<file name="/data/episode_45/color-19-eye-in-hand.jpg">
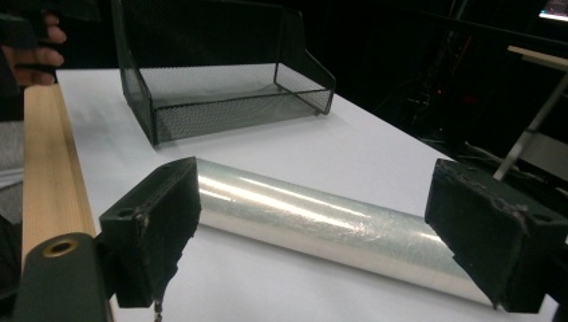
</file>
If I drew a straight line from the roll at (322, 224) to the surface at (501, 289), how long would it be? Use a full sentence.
The segment joining the roll at (322, 224) and the surface at (501, 289) has a length of 18 cm.
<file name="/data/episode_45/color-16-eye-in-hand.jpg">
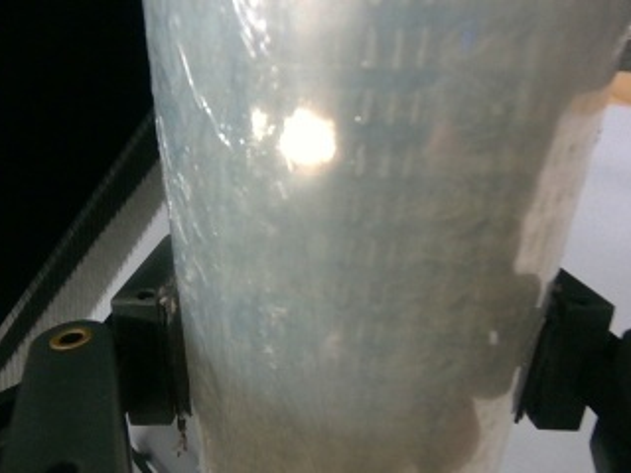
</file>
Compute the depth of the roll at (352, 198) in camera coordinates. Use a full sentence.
The roll at (352, 198) sits 5 cm from the camera.
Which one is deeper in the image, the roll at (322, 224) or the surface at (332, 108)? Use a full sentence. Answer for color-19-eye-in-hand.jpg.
When the surface at (332, 108) and the roll at (322, 224) are compared by camera distance, the farther is the surface at (332, 108).
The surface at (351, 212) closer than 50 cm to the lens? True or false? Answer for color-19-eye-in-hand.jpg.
True.
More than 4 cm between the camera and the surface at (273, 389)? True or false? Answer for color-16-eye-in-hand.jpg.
True.
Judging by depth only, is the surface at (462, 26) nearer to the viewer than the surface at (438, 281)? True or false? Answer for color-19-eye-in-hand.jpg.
False.
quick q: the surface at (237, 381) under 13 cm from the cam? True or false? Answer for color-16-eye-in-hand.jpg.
True.
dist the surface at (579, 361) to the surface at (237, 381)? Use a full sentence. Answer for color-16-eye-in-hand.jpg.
The distance from the surface at (579, 361) to the surface at (237, 381) is 6 cm.
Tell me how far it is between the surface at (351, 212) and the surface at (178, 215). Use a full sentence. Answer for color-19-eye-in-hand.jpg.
Measured point to point, the surface at (351, 212) and the surface at (178, 215) are 19 cm apart.
